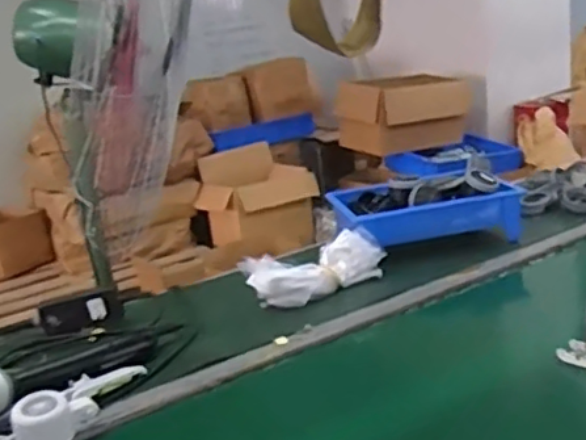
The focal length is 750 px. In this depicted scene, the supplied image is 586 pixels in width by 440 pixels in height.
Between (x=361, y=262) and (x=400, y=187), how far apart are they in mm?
236

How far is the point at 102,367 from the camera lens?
3.114ft

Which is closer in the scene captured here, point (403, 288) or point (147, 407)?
point (147, 407)

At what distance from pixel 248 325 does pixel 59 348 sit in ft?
0.869

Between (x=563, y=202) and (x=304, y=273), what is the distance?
23.24 inches

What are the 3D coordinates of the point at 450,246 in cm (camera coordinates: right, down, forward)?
(26.7, 4.5, 125.8)

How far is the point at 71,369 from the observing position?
3.091ft

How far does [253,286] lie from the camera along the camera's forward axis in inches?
42.81

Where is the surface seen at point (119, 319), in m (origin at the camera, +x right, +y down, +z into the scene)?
(-0.255, 0.147, 1.115)

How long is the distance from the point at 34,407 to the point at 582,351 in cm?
61.4

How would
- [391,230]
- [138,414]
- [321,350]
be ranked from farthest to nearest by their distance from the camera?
[391,230], [321,350], [138,414]

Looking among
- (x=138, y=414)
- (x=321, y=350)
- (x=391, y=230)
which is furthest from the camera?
(x=391, y=230)

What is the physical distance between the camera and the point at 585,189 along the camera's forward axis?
4.678 feet

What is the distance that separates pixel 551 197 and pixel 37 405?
1020 mm

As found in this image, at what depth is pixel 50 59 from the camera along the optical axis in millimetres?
1447

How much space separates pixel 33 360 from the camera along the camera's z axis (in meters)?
1.035

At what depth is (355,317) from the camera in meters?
1.051

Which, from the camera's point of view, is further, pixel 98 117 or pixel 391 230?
pixel 98 117

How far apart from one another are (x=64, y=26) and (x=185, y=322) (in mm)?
675

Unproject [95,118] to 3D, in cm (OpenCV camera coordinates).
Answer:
(-37.2, -19.0, 142.4)

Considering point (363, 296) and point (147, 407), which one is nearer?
point (147, 407)

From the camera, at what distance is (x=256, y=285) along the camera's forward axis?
1085mm

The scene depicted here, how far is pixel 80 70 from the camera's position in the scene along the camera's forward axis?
3.641 feet
